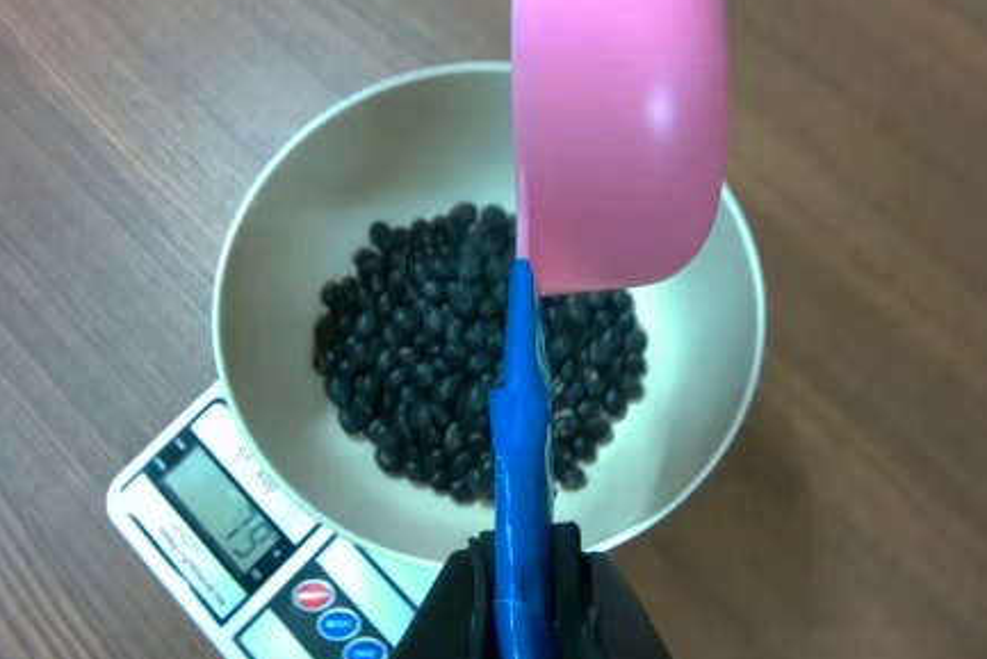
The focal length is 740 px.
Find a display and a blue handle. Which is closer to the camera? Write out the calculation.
Display: at (217, 505), depth ≈ 28.2 cm
Blue handle: at (523, 397), depth ≈ 8.8 cm
Depths: 8.8 < 28.2
Answer: blue handle
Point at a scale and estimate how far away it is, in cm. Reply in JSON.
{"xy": [299, 603], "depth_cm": 27.0}
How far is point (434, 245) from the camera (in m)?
0.291
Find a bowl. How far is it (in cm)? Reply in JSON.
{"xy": [404, 151], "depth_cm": 27.4}
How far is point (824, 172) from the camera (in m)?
0.367
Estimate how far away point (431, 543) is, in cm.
21.9
